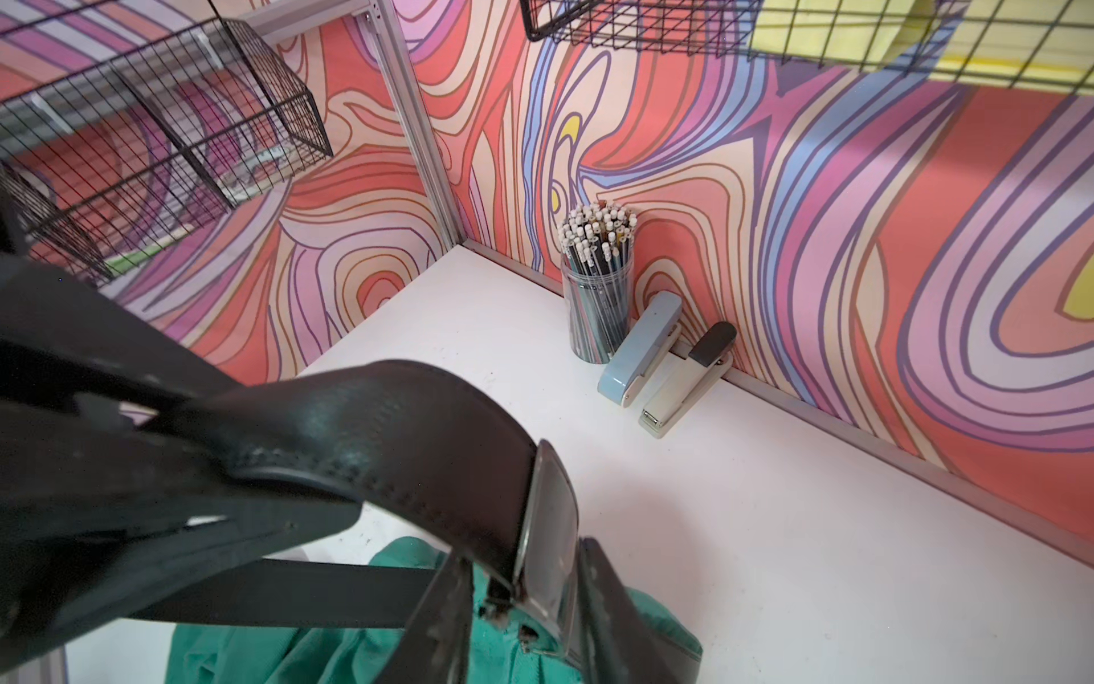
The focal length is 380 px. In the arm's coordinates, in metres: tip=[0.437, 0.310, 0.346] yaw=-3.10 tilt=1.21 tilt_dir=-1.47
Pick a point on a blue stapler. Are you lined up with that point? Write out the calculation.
Blue stapler: pixel (636, 359)
Spot straight below the gripper: (531, 559)
Offset right in the picture ≈ 0.090 m
Offset up in the picture ≈ 0.277 m
Picture right, in the arm's axes = (cos(yaw), sin(yaw)) = (cos(-3.10), sin(-3.10)) = (-0.999, -0.042)
Picture up, in the arm's axes = (-sin(yaw), cos(yaw)) = (0.042, -0.999)
Move = offset right · picture right + offset up · picture up = 0.090 · (-0.999, -0.042) + 0.277 · (0.042, -0.999) = (-0.078, -0.281) m
New position = tip + move = (0.437, 0.310) + (-0.078, -0.281) = (0.359, 0.029) m
Length of the move = √((-0.078)² + (-0.281)²) = 0.292 m
Lined up (within 0.02 m)? 0.292 ≥ 0.02, so no
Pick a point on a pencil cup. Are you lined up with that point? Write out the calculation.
Pencil cup: pixel (598, 295)
Spot straight below the gripper: (531, 559)
Offset right in the picture ≈ 0.049 m
Offset up in the picture ≈ 0.313 m
Picture right, in the arm's axes = (cos(yaw), sin(yaw)) = (cos(-3.10), sin(-3.10)) = (-0.999, -0.042)
Picture up, in the arm's axes = (-sin(yaw), cos(yaw)) = (0.042, -0.999)
Move = offset right · picture right + offset up · picture up = 0.049 · (-0.999, -0.042) + 0.313 · (0.042, -0.999) = (-0.036, -0.315) m
New position = tip + move = (0.437, 0.310) + (-0.036, -0.315) = (0.401, -0.005) m
Length of the move = √((-0.036)² + (-0.315)²) = 0.317 m
Lined up (within 0.02 m)? 0.317 ≥ 0.02, so no
